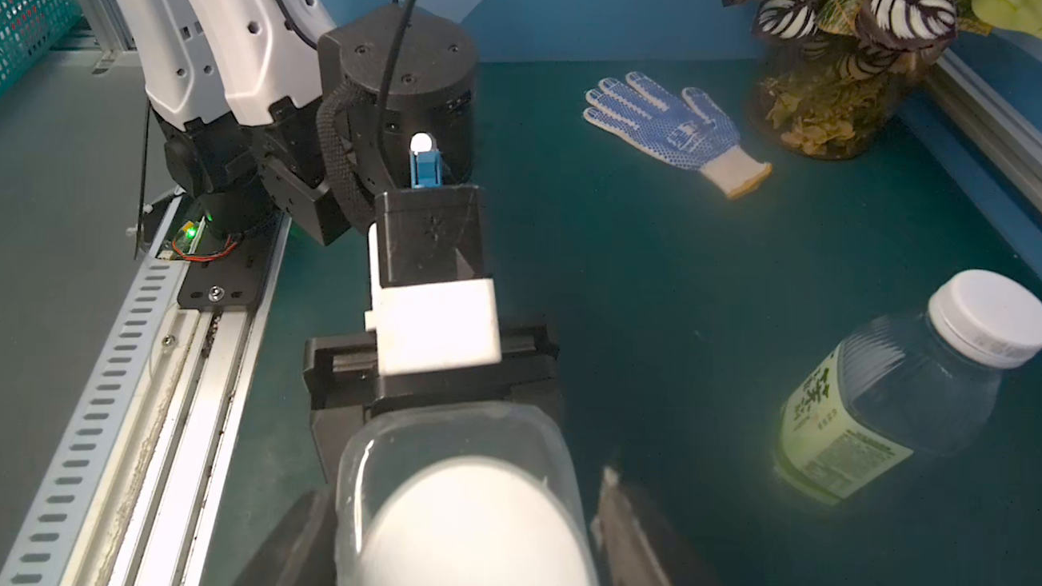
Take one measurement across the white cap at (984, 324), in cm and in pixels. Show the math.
True span ≈ 4.4 cm
Opposite edges: (960, 352), (1021, 285)
Apparent span = √((1021 − 960)² + (352 − 285)²) = 91 px
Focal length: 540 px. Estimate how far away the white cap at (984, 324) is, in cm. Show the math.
Depth = focal length × true span / apparent span = 540 × 4.4 / 91 = 26.1 cm
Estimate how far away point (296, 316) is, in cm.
48.1
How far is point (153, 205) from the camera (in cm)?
56.0
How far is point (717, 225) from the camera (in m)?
0.556
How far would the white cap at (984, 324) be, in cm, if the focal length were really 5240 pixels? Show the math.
Depth = focal length × true span / apparent span = 5240 × 4.4 / 91 = 253.4 cm
